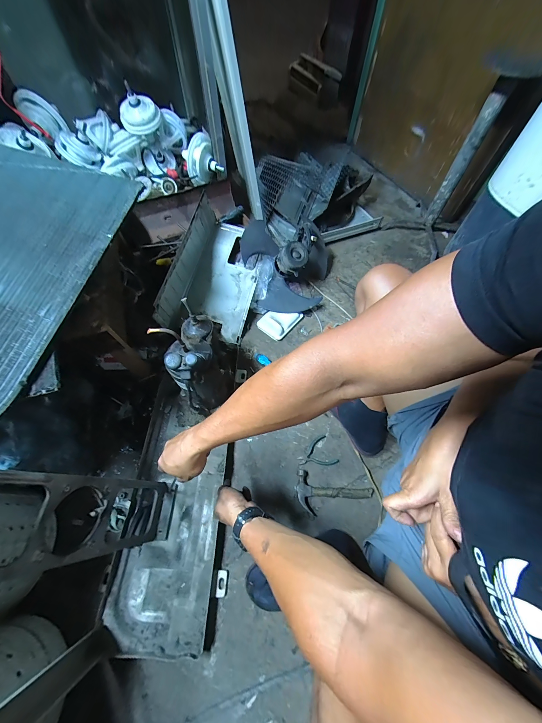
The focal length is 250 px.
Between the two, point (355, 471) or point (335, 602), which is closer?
point (335, 602)

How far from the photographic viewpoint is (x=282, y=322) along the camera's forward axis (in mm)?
959

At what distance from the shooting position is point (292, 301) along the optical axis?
101.0cm

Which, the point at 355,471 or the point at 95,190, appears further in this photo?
the point at 355,471

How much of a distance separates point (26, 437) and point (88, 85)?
1.427 m

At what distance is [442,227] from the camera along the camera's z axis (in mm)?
1282

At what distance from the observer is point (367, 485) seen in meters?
0.708

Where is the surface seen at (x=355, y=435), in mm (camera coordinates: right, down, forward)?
(252, 221, 735)

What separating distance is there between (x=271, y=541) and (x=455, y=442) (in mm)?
298

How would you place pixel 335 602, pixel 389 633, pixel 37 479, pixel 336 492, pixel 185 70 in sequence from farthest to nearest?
pixel 185 70
pixel 336 492
pixel 37 479
pixel 335 602
pixel 389 633

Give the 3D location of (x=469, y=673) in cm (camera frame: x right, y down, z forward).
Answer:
(13.6, 21.5, 17.0)

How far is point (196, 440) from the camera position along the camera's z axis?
0.356m

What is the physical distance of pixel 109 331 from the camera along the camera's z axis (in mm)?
573

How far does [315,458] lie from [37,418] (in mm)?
723

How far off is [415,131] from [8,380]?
70.55 inches

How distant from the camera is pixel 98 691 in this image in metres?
0.512

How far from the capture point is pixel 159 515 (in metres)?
0.632

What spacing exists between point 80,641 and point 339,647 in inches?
23.98

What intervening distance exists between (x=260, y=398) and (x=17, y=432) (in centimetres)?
56.1

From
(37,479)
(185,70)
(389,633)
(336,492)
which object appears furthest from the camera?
(185,70)

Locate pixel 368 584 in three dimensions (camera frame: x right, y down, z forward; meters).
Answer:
(0.108, 0.247, 0.273)

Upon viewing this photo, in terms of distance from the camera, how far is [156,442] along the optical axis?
2.463 feet
